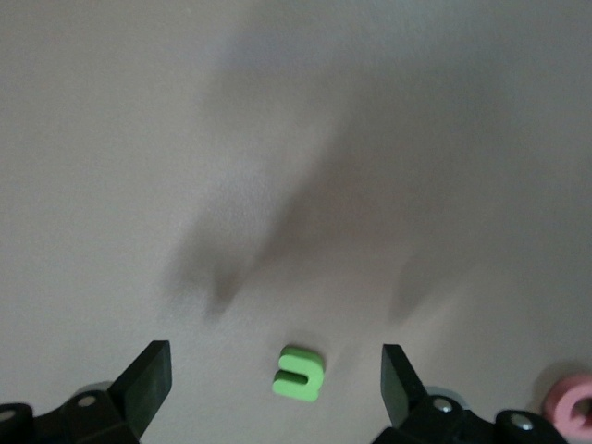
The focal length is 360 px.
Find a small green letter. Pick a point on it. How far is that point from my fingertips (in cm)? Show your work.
Where the fingertips would meet: at (276, 361), depth ≈ 16.4 cm
Small green letter: at (299, 379), depth ≈ 18.4 cm
Forward = object depth - fingertip depth = 18.4 - 16.4 = 2.0 cm
Right of the fingertips ≈ 1.0 cm
Down from the fingertips ≈ 1.7 cm
Straight-line distance = √(forward² + right² + down²) = √(2.0² + 1.0² + 1.7²) = 2.8 cm
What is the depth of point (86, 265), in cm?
18.4
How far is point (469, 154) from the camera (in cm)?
16.6
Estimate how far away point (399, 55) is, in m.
0.16
